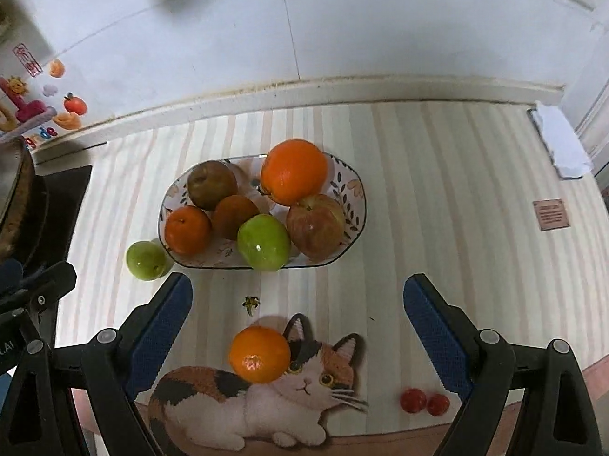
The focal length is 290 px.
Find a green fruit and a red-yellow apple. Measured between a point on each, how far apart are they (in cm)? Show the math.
Green fruit: at (264, 243), depth ≈ 28.9 cm
Red-yellow apple: at (315, 222), depth ≈ 28.9 cm
Offset in the image plane ≈ 5.6 cm
Depth offset = 28.9 − 28.9 = 0.0 cm
Straight-line distance = √(offset in the image plane² + depth offset²) = √(5.6² + 0.0²) = 5.6 cm
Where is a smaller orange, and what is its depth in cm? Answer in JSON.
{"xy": [258, 352], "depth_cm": 25.6}
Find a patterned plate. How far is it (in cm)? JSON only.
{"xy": [344, 186], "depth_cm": 37.0}
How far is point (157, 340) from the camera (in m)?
0.077
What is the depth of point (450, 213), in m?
0.345
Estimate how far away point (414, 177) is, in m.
0.378
